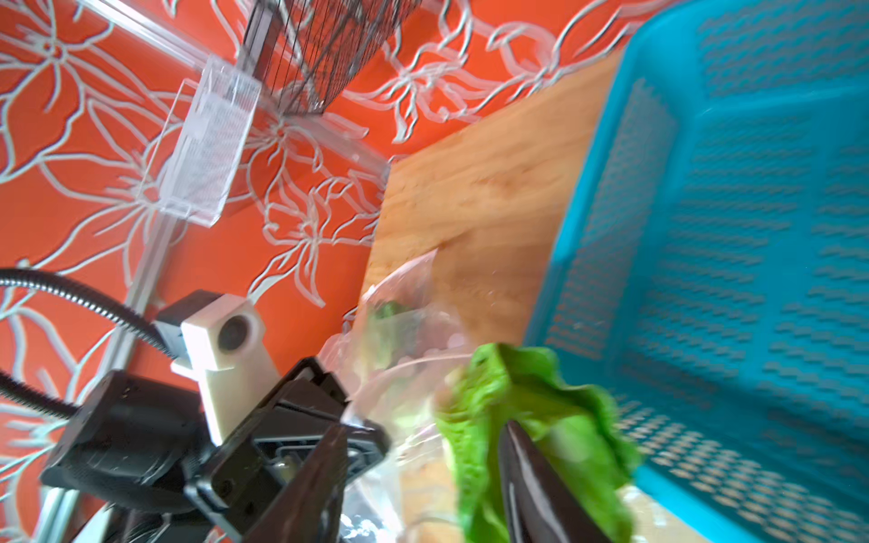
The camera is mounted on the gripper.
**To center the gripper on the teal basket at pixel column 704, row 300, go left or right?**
From what I can see, right.

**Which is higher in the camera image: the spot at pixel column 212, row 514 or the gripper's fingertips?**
In the camera image, the gripper's fingertips appear higher than the spot at pixel column 212, row 514.

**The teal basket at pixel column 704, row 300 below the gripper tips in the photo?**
No.

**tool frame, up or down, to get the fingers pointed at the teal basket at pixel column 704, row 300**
It's down.

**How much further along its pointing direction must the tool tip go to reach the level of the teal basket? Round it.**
Close to 17 cm.

